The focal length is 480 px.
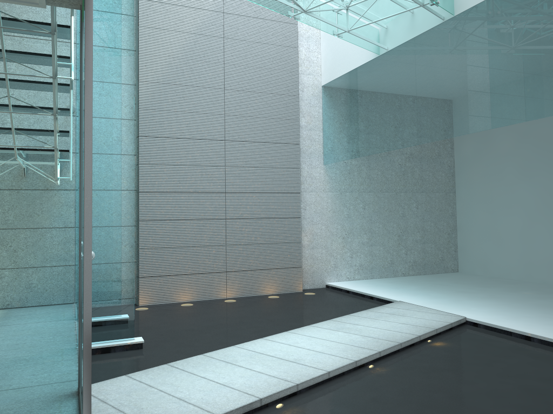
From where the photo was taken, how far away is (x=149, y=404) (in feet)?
7.56

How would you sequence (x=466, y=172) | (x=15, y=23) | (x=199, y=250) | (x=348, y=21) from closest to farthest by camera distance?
(x=15, y=23)
(x=348, y=21)
(x=199, y=250)
(x=466, y=172)

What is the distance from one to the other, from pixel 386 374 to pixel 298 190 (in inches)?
134

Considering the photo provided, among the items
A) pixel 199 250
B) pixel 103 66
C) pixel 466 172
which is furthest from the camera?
pixel 466 172

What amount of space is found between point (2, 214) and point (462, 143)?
241 inches

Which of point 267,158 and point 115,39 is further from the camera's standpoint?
point 267,158

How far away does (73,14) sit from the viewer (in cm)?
383

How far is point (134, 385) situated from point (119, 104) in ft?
6.62

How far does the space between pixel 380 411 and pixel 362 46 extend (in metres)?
3.76

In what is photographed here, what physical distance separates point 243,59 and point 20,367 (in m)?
4.14

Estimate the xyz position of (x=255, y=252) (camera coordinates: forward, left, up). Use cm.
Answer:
(577, 25, -75)

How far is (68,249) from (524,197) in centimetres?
557

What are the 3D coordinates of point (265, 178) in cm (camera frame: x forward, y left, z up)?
(588, 13, 14)

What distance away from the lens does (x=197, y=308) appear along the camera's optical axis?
5011 mm

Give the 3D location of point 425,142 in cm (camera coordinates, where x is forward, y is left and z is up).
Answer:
(460, -143, 47)

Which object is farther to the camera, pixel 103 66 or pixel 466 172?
pixel 466 172

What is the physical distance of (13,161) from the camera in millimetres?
4630

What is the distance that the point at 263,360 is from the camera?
9.71ft

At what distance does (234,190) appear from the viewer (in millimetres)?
5708

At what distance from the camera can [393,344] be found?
3.28 meters

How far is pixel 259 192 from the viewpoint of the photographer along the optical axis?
5.84 meters

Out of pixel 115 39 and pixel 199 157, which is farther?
pixel 199 157

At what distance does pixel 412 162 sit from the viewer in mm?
7020
